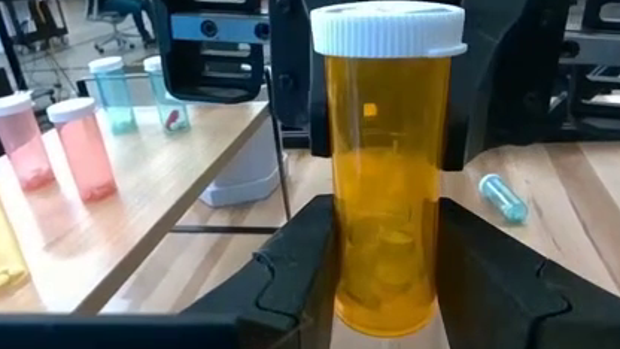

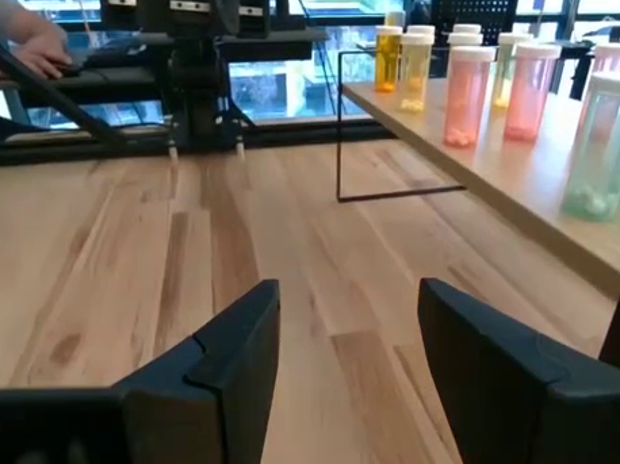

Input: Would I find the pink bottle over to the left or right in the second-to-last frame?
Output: left
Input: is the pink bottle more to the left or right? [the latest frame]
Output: right
